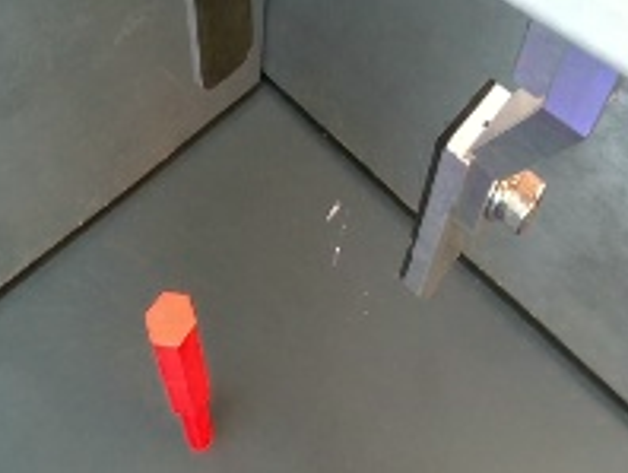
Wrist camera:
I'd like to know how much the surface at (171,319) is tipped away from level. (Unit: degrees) 2
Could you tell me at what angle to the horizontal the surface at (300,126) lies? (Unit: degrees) 0
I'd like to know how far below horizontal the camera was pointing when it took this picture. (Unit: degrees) 51
